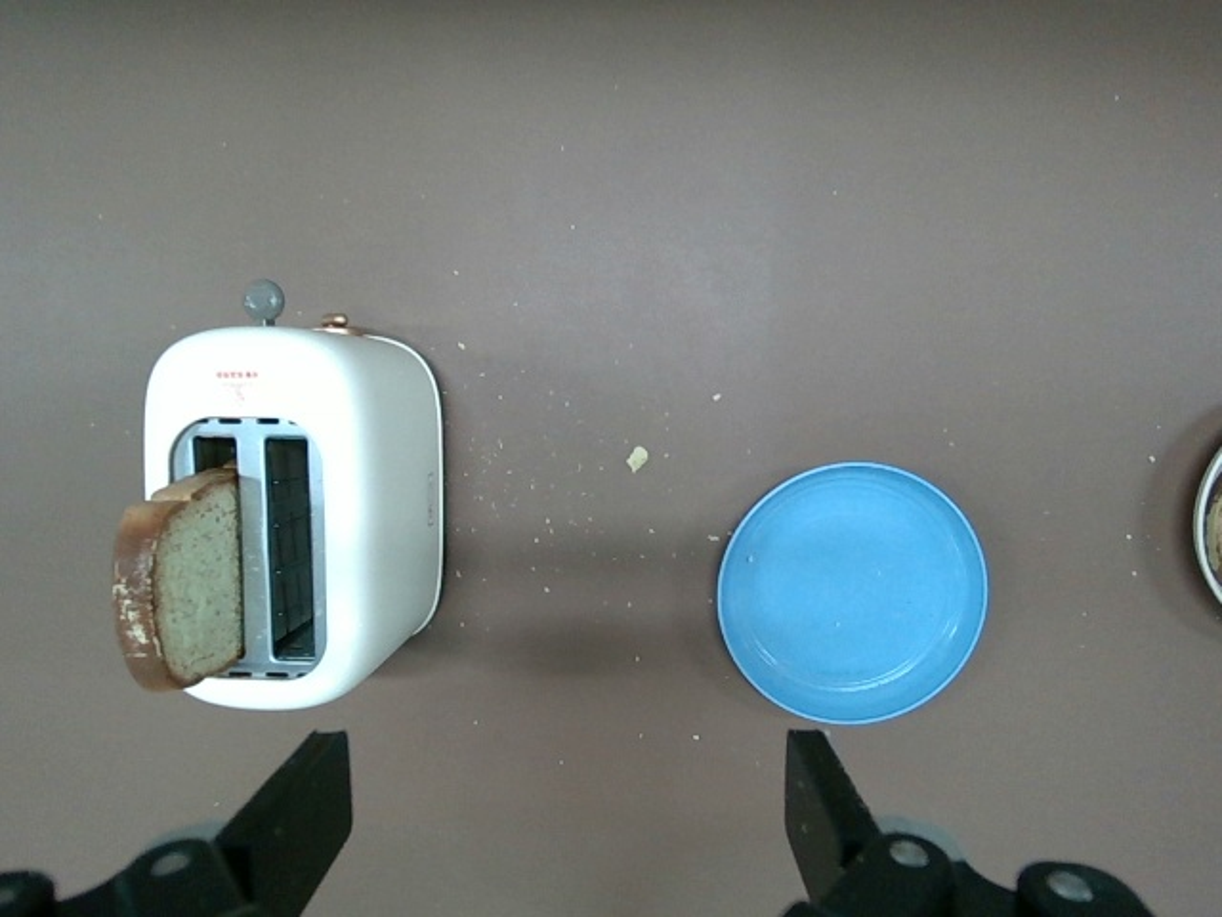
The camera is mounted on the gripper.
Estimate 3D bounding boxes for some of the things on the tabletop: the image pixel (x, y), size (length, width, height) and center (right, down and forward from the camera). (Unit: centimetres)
blue plate: [852, 593], [19.3, 19.2, 1.7], [18.0, 10.2, 55.4] cm

